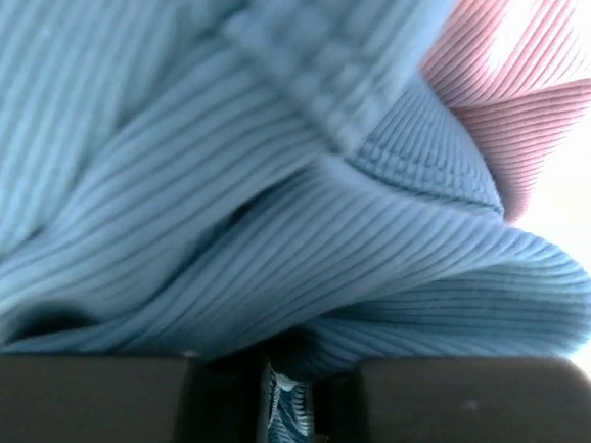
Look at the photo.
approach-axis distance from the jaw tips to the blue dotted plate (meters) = Not in frame
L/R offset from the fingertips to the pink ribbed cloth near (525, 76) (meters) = 0.071 to the right
